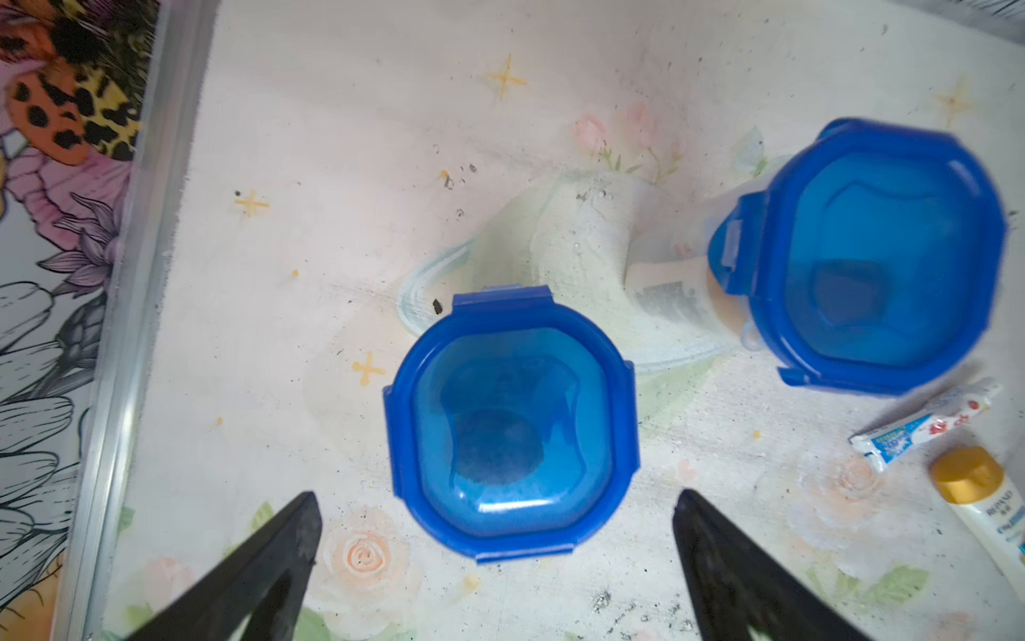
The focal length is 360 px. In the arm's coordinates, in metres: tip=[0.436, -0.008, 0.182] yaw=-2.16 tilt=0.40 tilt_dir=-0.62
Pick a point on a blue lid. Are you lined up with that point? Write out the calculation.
Blue lid: pixel (510, 404)
Spot straight below the gripper: (500, 464)
Error right in the image ~ 0.002 m
Error up in the image ~ 0.020 m
Image right, in the arm's axes = (cos(yaw), sin(yaw)) = (cos(-2.16), sin(-2.16)) = (-0.556, -0.831)
Image up, in the arm's axes = (-sin(yaw), cos(yaw)) = (0.831, -0.556)
Move = error right * image right + error up * image up = 0.002 * (-0.556, -0.831) + 0.020 * (0.831, -0.556) = (0.016, -0.013) m
Target = tip + move = (0.436, -0.008) + (0.016, -0.013) = (0.452, -0.021) m
Length of the move = sqrt(0.016**2 + (-0.013)**2) = 0.021 m
Lined up (within 0.02 m)? 0.021 >= 0.02, so no
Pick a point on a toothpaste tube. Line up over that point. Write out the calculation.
Toothpaste tube: pixel (902, 432)
Spot straight below the gripper: (500, 464)
Error right in the image ~ 0.301 m
Error up in the image ~ -0.047 m (measured parallel to the ground, though from here the point appears above the landing spot)
Image right, in the arm's axes = (cos(yaw), sin(yaw)) = (cos(-2.16), sin(-2.16)) = (-0.556, -0.831)
Image up, in the arm's axes = (-sin(yaw), cos(yaw)) = (0.831, -0.556)
Move = error right * image right + error up * image up = 0.301 * (-0.556, -0.831) + (-0.047) * (0.831, -0.556) = (-0.206, -0.224) m
Target = tip + move = (0.436, -0.008) + (-0.206, -0.224) = (0.230, -0.232) m
Length of the move = sqrt((-0.206)**2 + (-0.224)**2) = 0.304 m
Lined up to begin with (within 0.02 m)? 0.304 >= 0.02, so no
